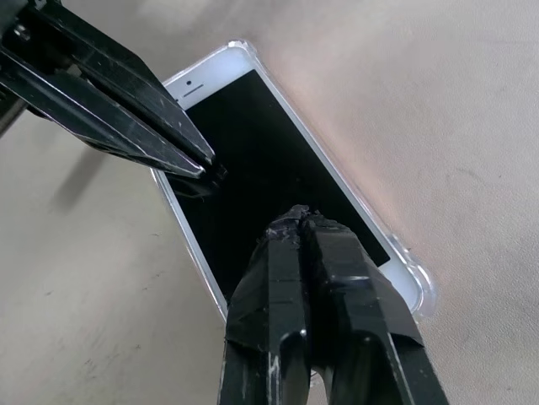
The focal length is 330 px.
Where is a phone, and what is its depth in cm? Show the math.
Position in the image: (275, 162)
Edge pixels: (200, 272), (336, 167)
Span in pixels = √((336 − 200)² + (272 − 167)²) = 172 px
Real span ≈ 5.8 cm
Depth = focal length × real span / span in pixels = 330 × 5.8 / 172 = 11.1 cm
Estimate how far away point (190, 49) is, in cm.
13.9
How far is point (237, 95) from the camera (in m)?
0.127
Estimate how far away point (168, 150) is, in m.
0.101
